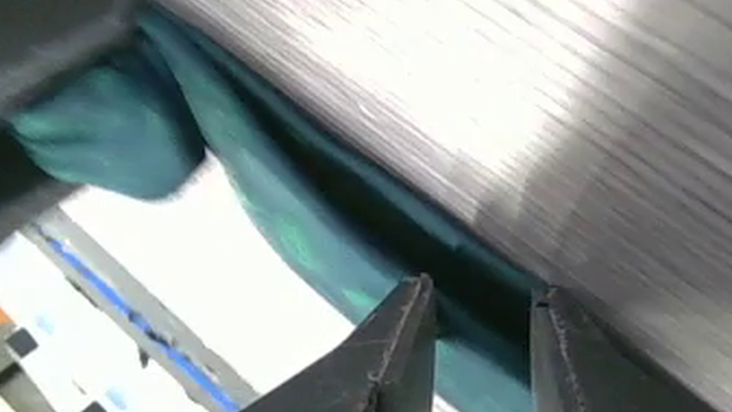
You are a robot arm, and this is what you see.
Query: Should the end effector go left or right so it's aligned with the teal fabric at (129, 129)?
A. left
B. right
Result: A.
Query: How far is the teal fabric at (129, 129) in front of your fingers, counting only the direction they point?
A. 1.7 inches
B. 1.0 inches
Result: A.
